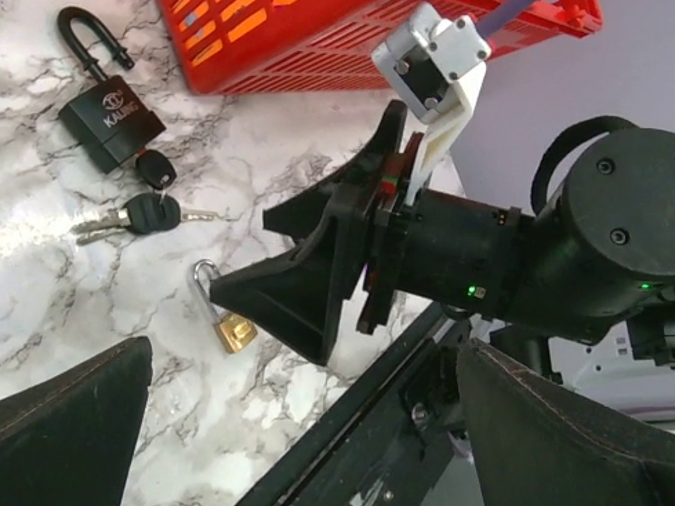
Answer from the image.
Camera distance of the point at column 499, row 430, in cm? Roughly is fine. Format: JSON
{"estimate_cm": 11}
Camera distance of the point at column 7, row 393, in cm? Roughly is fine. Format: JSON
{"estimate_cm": 29}
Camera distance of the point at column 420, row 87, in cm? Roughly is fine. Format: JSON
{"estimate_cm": 23}
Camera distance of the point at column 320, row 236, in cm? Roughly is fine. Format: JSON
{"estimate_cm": 24}
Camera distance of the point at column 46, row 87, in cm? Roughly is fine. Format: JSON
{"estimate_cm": 35}
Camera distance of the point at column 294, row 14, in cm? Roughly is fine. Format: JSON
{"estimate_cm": 35}
